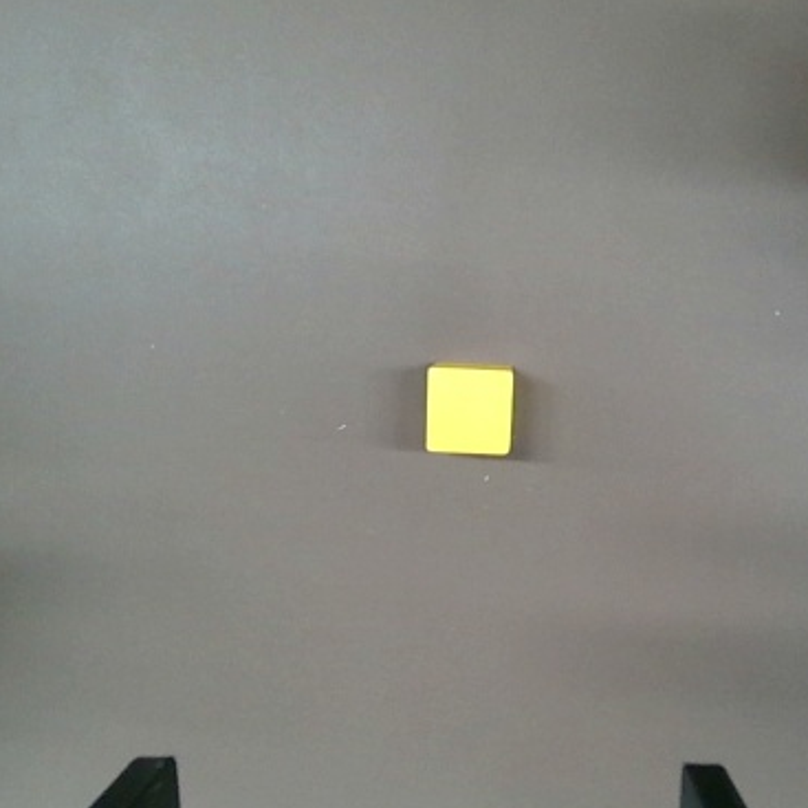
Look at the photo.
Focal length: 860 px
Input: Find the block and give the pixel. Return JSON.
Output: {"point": [467, 408]}
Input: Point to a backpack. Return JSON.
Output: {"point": null}
